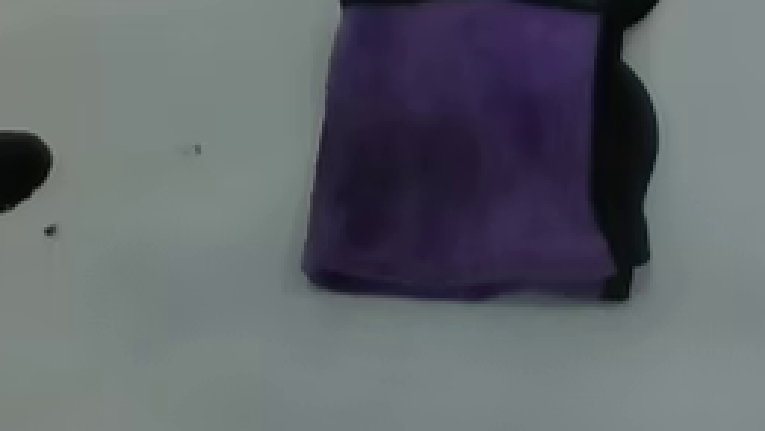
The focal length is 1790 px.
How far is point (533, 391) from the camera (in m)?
0.55
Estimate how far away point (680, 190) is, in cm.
58.3
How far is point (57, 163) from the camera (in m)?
0.61
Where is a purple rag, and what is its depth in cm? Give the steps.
Location: (474, 143)
Edges: (325, 106), (658, 130)
Span in pixels = √((658 - 325)² + (130 - 106)²) = 334 px
Real span ≈ 11.1 cm
Depth = focal length · real span / span in pixels = 1790 · 11.1 / 334 = 59.5 cm
